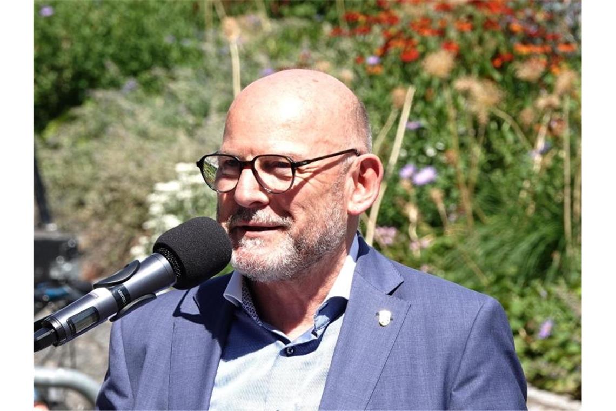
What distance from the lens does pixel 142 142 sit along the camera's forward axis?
7590mm

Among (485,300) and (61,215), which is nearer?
(485,300)

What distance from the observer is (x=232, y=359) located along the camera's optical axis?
252 cm

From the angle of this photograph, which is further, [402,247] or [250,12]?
[250,12]

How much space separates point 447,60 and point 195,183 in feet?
6.27

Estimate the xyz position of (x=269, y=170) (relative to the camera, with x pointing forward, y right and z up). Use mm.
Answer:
(2357, -108, 99)

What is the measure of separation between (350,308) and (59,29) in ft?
26.6

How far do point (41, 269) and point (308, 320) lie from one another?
3.64 metres

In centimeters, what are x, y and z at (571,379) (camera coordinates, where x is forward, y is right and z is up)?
(464, 145, -95)

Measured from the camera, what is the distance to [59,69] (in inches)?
383

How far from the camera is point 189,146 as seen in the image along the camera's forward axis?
6.96 m

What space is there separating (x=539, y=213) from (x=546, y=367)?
52.0 inches

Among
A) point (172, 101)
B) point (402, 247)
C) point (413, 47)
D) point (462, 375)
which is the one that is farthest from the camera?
point (172, 101)

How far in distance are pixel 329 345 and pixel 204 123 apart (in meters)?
5.41

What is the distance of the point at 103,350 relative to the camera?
5496mm

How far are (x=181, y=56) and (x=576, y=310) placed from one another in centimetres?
589

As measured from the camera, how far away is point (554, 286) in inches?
205

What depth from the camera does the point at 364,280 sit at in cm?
255

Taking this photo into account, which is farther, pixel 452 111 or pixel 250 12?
pixel 250 12

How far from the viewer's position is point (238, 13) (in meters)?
10.1

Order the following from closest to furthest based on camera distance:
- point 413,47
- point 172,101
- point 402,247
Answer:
point 402,247
point 413,47
point 172,101

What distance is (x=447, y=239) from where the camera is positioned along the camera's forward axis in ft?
18.8

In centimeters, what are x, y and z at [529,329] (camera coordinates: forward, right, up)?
(500, 131, -73)
